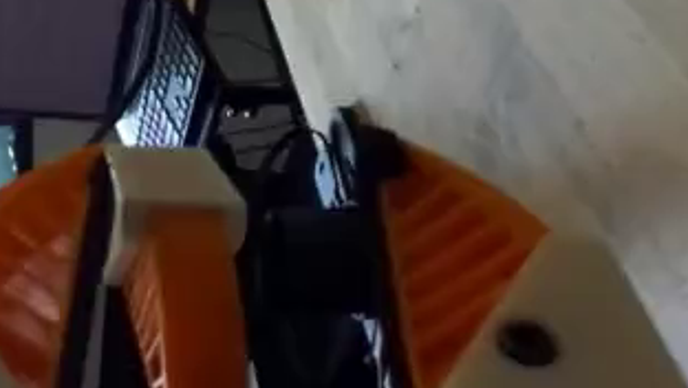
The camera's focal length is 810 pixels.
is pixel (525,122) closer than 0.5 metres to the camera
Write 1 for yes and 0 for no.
1
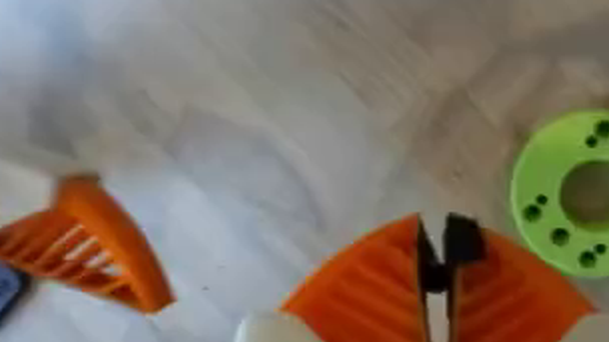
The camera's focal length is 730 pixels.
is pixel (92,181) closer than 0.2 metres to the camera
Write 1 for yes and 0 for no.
0
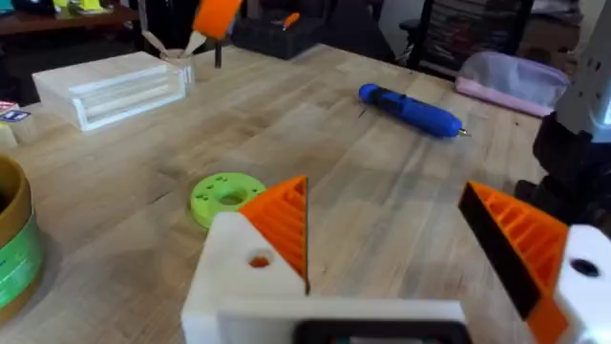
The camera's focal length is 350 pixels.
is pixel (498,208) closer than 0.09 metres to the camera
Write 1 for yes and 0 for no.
0
